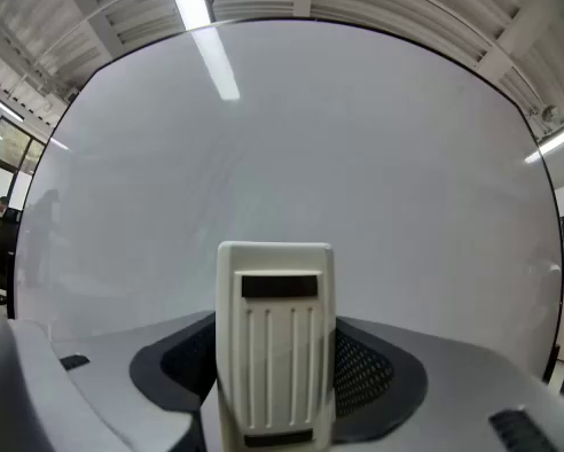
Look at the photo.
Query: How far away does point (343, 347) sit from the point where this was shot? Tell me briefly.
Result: I'd say 0.070 m.
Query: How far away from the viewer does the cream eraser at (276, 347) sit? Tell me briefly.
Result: Somewhere near 0.070 m.
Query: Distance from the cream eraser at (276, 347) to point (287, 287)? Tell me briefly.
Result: approx 0.028 m
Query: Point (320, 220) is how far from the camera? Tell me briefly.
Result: About 0.131 m from the camera.
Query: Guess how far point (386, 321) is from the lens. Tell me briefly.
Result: It's 0.122 m away.
